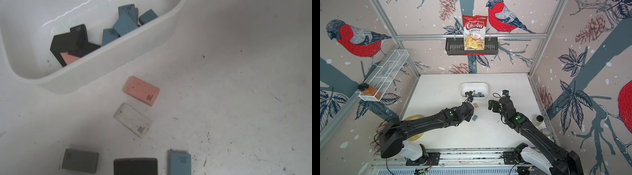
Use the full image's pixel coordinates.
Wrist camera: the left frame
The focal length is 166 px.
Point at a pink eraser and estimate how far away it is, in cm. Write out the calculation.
Pixel: (142, 90)
Edges: (125, 82), (156, 98)
Size in pixels = √((156 - 125)² + (98 - 82)²) = 35 px
Actual size ≈ 4.8 cm
Depth = focal length · actual size / size in pixels = 166 · 4.8 / 35 = 22.8 cm
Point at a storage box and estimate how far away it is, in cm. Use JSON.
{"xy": [96, 73], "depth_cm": 22.8}
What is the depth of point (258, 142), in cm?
20.0
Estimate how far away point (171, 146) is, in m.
0.212
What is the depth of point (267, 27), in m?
0.240
